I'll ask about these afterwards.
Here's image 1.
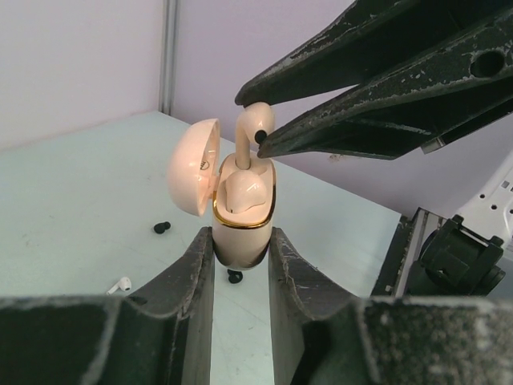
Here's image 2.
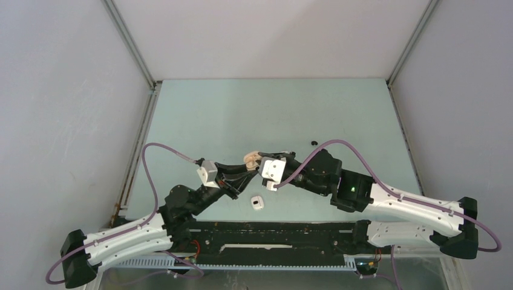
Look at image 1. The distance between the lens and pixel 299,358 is 6.2 cm.
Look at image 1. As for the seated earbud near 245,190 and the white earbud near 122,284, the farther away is the white earbud.
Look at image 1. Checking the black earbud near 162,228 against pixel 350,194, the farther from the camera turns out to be pixel 350,194.
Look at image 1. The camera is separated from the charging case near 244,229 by 11.5 cm.
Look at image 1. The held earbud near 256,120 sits 12.5 cm from the camera.
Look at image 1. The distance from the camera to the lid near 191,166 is 11.4 cm.
